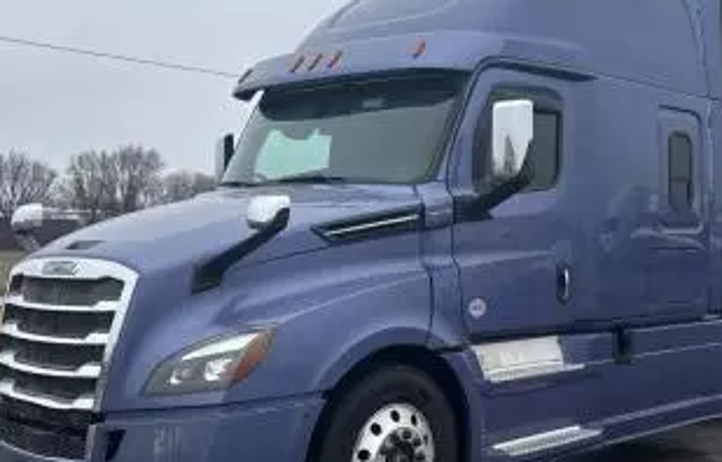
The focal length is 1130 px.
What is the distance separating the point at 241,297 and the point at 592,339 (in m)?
2.54

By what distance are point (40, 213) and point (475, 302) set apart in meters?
2.61

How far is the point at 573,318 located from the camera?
269 inches

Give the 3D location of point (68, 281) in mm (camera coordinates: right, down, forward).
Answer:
(-1380, 240, 5602)

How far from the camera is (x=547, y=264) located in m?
6.63

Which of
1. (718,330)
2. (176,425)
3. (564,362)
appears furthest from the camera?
(718,330)

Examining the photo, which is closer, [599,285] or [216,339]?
[216,339]

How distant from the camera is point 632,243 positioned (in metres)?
7.27

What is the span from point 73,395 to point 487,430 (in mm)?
2223

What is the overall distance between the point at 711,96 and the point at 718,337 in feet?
5.94

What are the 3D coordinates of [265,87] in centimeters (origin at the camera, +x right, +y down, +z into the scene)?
(-59, -91, 725)

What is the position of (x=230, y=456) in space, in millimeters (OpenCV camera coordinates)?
(-597, 1043, 5337)

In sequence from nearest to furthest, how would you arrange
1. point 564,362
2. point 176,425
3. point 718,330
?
point 176,425 < point 564,362 < point 718,330

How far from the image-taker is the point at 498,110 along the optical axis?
6.32 metres

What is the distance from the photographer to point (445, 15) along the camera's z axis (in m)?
6.88

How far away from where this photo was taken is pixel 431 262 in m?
6.02

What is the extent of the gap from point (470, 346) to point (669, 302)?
210 cm

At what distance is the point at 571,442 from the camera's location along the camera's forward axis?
6.75m

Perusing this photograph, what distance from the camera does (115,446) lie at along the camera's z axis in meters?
5.32

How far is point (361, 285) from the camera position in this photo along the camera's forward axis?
18.7 feet

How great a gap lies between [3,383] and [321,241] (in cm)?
182

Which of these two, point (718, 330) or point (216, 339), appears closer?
point (216, 339)
